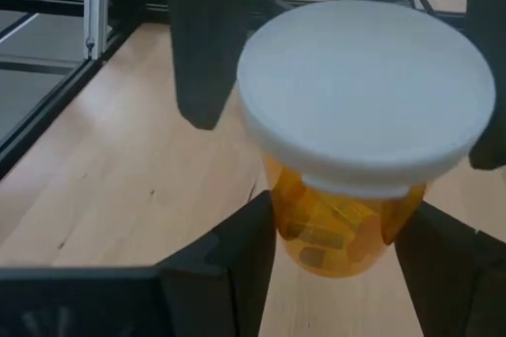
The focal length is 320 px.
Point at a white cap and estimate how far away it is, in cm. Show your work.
Pixel: (367, 86)
Edges: (240, 88), (493, 109)
Span in pixels = sqrt((493 - 240)^2 + (109 - 88)^2) = 254 px
True span: about 4.2 cm
Distance from the camera = focal length * true span / span in pixels = 320 * 4.2 / 254 = 5.3 cm
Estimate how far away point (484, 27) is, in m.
0.09
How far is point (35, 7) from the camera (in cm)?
47.6
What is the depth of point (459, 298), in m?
0.07
